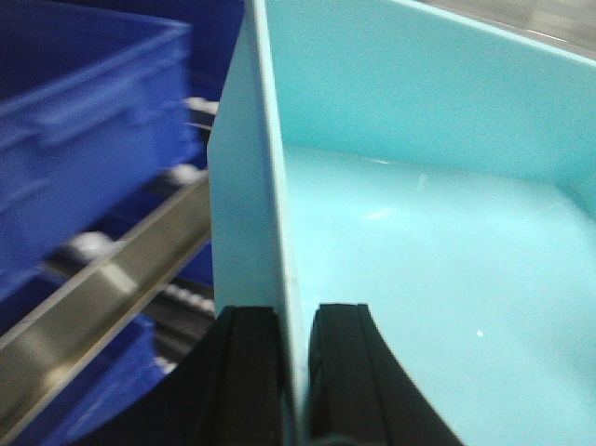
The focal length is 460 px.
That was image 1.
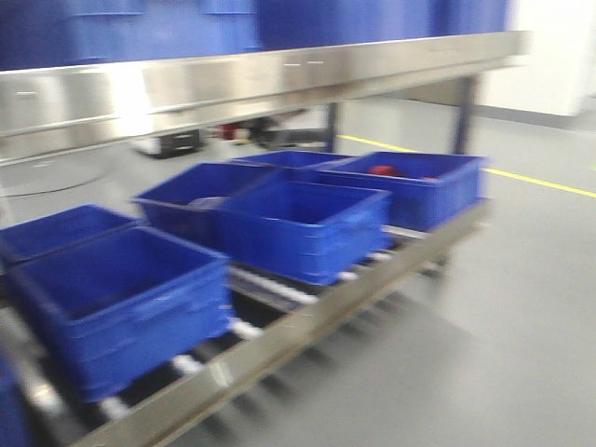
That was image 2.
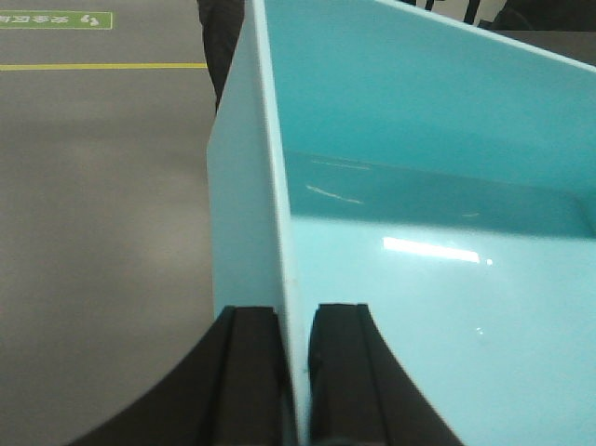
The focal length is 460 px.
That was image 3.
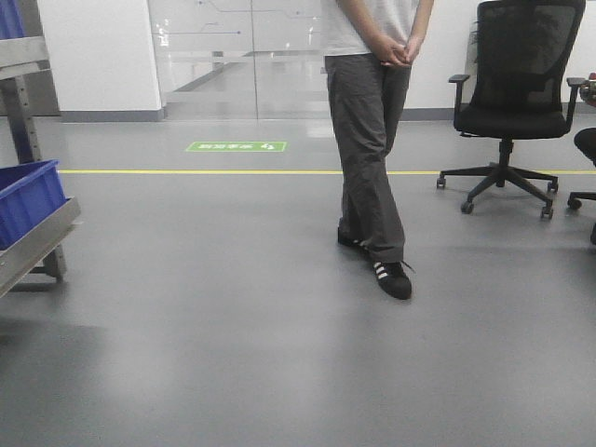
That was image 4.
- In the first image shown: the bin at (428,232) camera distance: 26 centimetres
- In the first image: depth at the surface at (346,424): 7 centimetres
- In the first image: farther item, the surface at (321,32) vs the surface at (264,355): the surface at (321,32)
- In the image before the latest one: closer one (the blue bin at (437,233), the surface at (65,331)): the blue bin at (437,233)
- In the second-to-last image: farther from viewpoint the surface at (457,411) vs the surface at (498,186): the surface at (498,186)
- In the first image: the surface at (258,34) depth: 15 centimetres
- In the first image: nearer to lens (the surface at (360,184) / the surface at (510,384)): the surface at (510,384)
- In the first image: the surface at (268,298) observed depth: 12 centimetres
